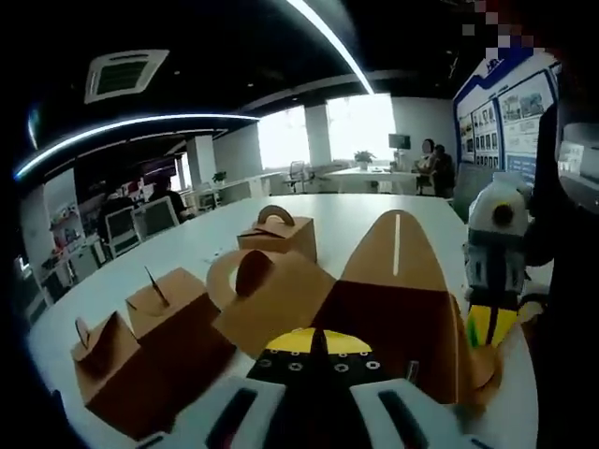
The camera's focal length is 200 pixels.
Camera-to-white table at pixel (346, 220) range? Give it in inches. 22.8 inches
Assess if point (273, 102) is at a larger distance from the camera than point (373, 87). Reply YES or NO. YES
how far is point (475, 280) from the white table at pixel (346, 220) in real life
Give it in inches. 17.8 inches
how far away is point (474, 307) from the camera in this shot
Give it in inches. 4.9 inches
